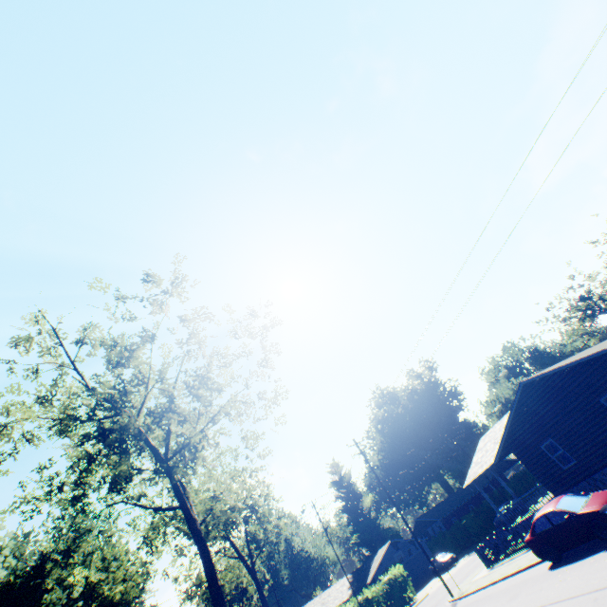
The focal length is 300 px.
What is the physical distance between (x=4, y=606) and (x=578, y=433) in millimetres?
66884

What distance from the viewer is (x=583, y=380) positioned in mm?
17562

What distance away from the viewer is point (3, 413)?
18.3m

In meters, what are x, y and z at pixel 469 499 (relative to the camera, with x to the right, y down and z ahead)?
(30.90, 36.36, 56.34)

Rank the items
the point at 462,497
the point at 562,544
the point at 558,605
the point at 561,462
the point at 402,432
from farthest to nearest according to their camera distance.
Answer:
the point at 402,432
the point at 462,497
the point at 561,462
the point at 562,544
the point at 558,605

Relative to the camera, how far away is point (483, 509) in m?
40.6

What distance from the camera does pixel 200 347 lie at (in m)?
20.3

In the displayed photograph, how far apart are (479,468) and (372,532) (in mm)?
48039

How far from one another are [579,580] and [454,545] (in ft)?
152

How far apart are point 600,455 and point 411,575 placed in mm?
37222

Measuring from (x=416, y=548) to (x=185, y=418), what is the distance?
45745 mm

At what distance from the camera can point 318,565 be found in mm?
65562

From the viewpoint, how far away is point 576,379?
1786 cm

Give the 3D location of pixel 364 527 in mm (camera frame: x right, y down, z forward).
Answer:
(11829, 43374, 58688)

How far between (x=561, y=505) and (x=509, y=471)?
8433cm

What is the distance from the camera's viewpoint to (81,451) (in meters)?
18.8

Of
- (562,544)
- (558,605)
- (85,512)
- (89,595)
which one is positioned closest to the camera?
(558,605)

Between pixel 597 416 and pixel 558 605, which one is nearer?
pixel 558 605

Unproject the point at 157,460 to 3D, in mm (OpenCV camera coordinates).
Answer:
(-8215, 8857, 17125)

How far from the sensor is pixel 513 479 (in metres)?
44.7

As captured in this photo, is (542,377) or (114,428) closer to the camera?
(114,428)

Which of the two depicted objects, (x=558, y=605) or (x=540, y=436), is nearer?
(x=558, y=605)

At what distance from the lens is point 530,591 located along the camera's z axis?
1253 cm
